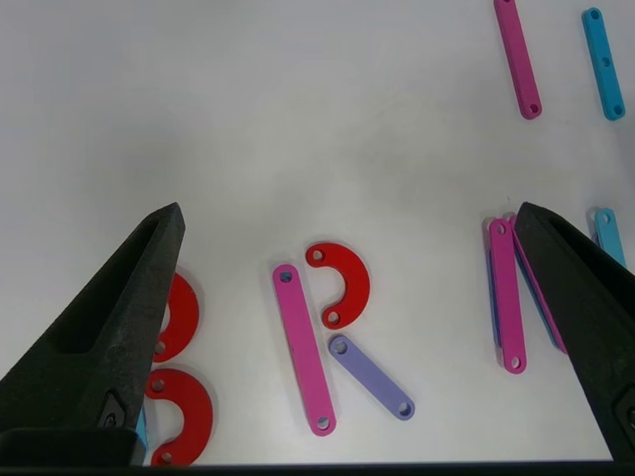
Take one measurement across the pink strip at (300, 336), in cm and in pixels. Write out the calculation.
Actual span ≈ 13.2 cm
Opposite edges: (282, 264), (325, 435)
Span in the image = √((325 − 282)² + (435 − 264)²) = 176 px
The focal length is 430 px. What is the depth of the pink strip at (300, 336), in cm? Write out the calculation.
Distance from the camera = focal length × actual span / span in the image = 430 × 13.2 / 176 = 32.2 cm
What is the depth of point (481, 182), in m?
0.382
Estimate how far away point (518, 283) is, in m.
0.373
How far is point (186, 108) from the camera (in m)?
0.342
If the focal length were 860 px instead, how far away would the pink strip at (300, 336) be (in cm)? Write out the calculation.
Distance from the camera = focal length × actual span / span in the image = 860 × 13.2 / 176 = 64.5 cm
